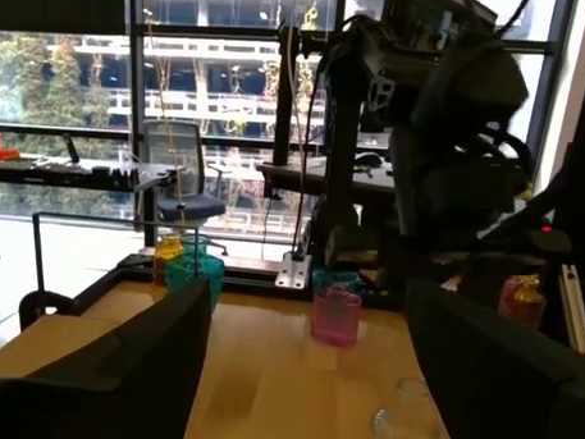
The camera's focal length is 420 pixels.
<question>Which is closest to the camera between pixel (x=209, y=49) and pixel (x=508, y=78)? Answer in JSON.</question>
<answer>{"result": "pixel (x=508, y=78)"}</answer>
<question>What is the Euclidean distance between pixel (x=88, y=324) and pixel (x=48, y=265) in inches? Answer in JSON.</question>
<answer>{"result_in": 100.0}</answer>
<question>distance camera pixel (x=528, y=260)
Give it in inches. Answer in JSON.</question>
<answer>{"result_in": 12.6}</answer>
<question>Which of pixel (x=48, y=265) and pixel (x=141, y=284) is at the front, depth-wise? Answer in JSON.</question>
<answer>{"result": "pixel (x=141, y=284)"}</answer>
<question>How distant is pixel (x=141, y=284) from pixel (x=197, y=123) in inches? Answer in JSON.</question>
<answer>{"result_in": 108.9}</answer>
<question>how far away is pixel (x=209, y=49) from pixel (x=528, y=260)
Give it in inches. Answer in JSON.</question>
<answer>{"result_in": 128.0}</answer>
